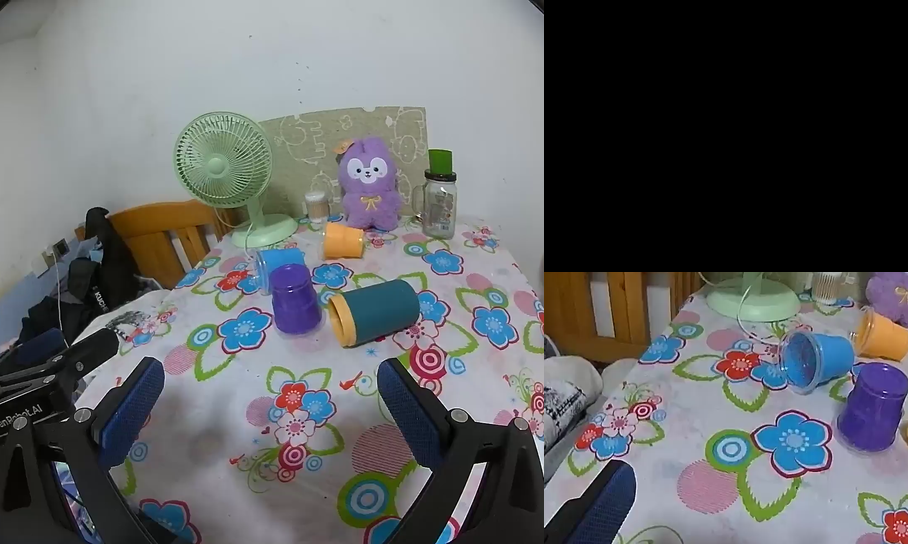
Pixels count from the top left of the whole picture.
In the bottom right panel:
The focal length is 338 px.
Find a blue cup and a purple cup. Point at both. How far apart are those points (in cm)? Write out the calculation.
Blue cup: pixel (817, 360), depth: about 38.3 cm
Purple cup: pixel (873, 408), depth: about 31.3 cm
Difference across the image: about 6.6 cm
Depth difference = 38.3 - 31.3 = 7.0 cm
Distance = sqrt(difference across the image^2 + depth difference^2) = sqrt(6.6^2 + 7.0^2) = 9.6 cm
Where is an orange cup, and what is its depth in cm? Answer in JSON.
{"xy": [882, 334], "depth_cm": 47.2}
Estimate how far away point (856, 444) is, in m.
0.335
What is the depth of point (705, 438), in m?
0.336
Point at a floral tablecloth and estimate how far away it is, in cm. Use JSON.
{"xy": [748, 510], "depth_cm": 27.2}
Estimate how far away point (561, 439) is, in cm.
45.6
